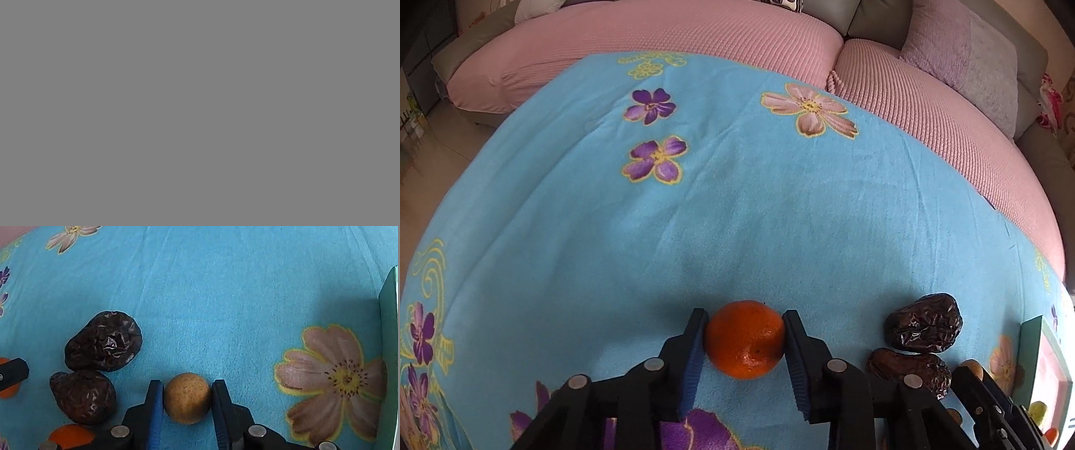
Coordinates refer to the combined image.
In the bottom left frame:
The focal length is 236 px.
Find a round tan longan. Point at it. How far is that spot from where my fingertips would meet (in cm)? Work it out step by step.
Where the fingertips would meet: at (186, 392), depth ~ 12.9 cm
Round tan longan: at (186, 398), depth ~ 11.0 cm
Forward = object depth - fingertip depth = 11.0 - 12.9 = -1.9 cm
Right of the fingertips ~ 0.0 cm
Down from the fingertips ~ -0.2 cm
Distance = sqrt(forward**2 + right**2 + down**2) = sqrt((-1.9)**2 + 0.0**2 + (-0.2)**2) = 1.9 cm
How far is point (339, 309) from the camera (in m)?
0.129
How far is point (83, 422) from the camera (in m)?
0.117
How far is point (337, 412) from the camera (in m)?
0.099
